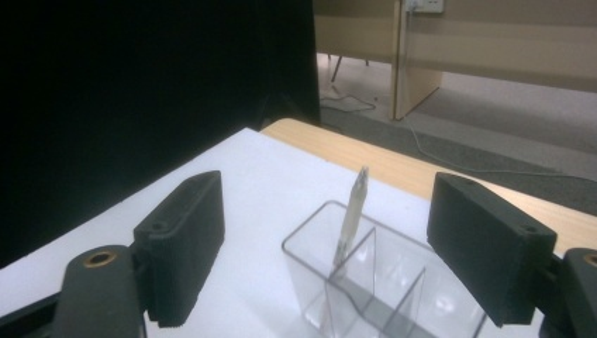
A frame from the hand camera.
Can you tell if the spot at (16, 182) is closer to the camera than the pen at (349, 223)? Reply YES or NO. NO
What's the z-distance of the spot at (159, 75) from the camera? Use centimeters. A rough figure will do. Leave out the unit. 113
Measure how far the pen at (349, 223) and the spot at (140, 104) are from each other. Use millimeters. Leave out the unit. 1100
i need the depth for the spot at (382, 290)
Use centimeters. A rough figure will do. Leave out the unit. 25
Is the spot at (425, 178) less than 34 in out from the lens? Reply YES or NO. YES
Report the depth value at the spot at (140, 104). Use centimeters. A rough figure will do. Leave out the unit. 110
